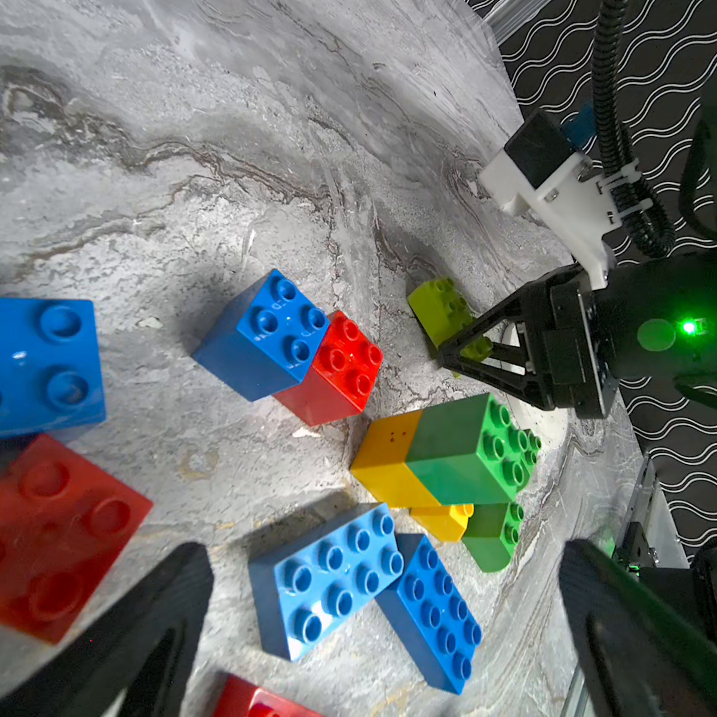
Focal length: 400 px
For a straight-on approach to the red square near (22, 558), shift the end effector 3.1 inches to the left and 0.4 inches up.
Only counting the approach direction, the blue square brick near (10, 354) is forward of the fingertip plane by 0.8 inches.
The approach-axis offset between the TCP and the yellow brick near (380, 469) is 3.3 inches.
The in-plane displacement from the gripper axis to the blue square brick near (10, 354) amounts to 3.5 inches to the left and 1.7 inches up.
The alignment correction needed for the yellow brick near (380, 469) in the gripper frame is 0.2 inches to the left and 2.1 inches down.
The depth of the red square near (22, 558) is 3.4 inches.
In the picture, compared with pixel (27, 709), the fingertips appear higher.
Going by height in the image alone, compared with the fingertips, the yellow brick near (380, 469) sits higher.
